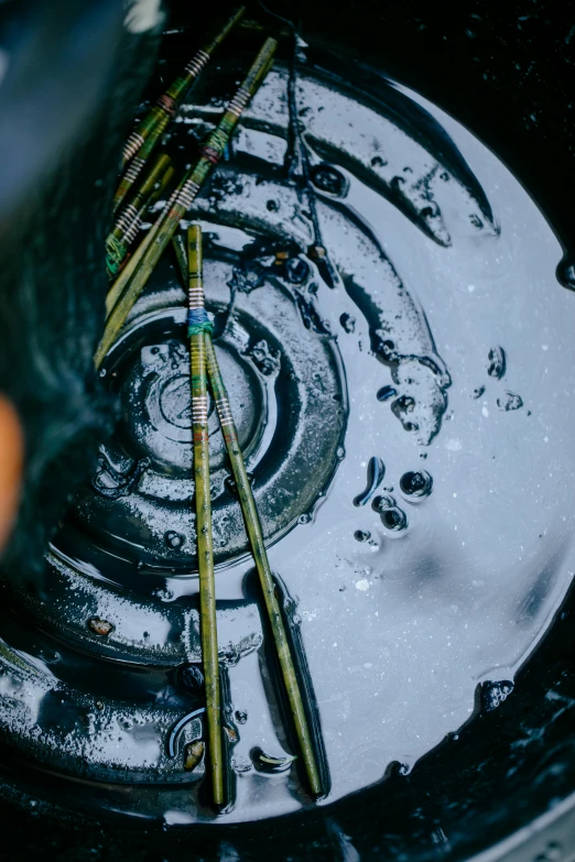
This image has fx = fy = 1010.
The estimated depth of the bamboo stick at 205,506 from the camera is 38.4 centimetres.
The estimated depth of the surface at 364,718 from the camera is 39.2 centimetres.
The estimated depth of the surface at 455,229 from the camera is 43.3 centimetres.
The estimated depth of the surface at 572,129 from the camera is 41.9 centimetres.
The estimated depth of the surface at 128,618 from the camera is 39.8 centimetres.
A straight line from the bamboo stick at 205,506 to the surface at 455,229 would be 16.3 centimetres long.
